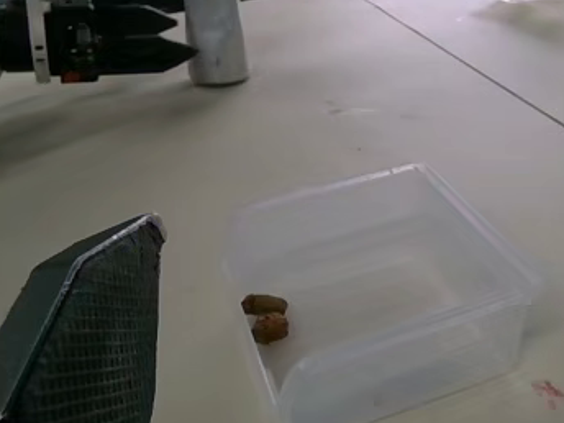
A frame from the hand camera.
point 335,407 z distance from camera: 24.4 cm
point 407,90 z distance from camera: 50.7 cm
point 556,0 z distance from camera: 64.5 cm
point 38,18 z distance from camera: 46.1 cm
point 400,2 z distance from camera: 70.6 cm
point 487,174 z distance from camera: 38.2 cm
